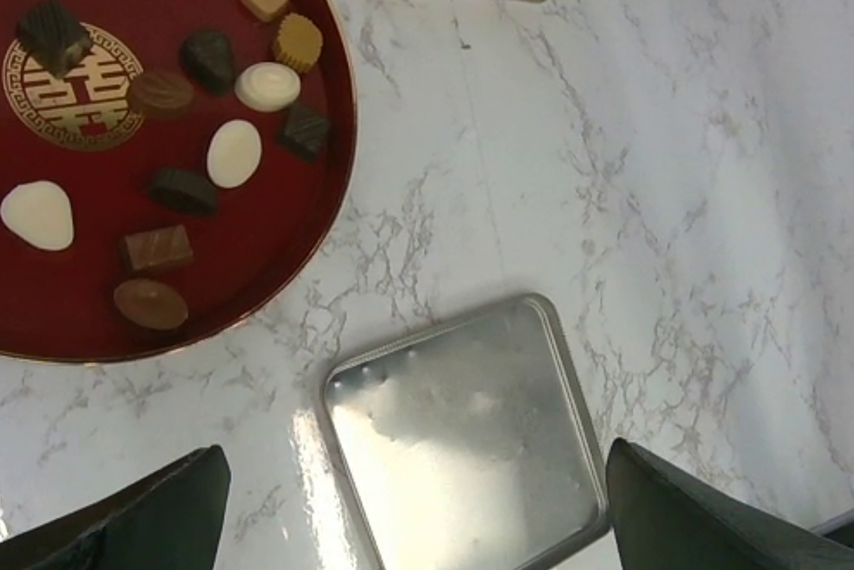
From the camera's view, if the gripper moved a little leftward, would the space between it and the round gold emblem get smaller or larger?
Smaller
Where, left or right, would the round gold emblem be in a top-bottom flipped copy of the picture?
Left
